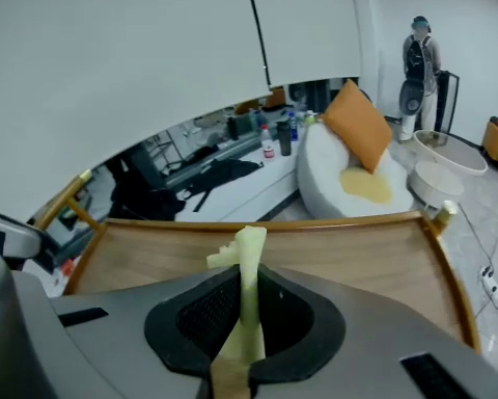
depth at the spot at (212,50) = 55.8 centimetres
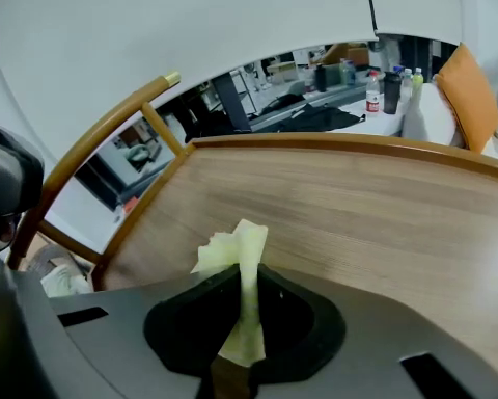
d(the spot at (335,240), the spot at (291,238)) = 3.3 centimetres
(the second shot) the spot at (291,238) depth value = 11.7 centimetres
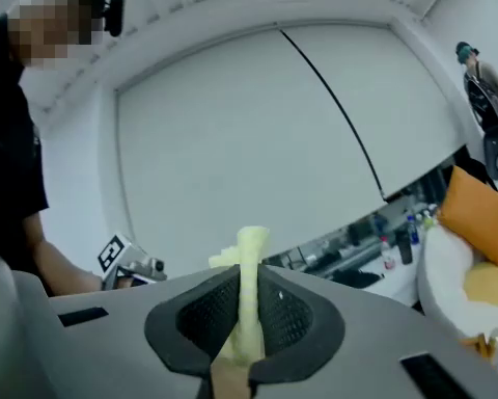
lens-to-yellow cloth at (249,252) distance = 10.5 centimetres
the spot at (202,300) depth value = 6.6 centimetres
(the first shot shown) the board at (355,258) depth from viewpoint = 16.2 centimetres
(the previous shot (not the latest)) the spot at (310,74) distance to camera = 91.7 centimetres
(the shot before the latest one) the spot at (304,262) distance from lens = 10.3 centimetres
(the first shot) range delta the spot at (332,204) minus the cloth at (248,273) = 54.4 centimetres
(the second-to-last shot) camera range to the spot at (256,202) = 14.9 centimetres
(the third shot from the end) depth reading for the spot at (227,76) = 66.7 centimetres
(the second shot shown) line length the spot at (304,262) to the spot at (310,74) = 133.0 centimetres
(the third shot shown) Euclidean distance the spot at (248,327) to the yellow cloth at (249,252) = 5.6 centimetres
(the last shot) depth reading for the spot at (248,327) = 9.5 centimetres
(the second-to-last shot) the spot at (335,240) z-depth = 10.2 centimetres
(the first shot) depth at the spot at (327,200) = 66.2 centimetres
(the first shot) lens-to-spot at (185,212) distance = 74.4 centimetres
